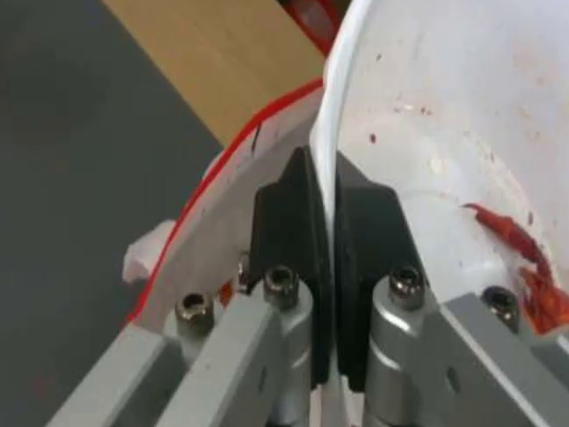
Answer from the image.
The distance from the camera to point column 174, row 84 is 21.2 inches.
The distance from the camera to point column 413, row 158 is 7.9 inches.
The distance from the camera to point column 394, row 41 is 7.0 inches.
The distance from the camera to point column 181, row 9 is 23.2 inches.
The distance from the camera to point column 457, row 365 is 2.9 inches.
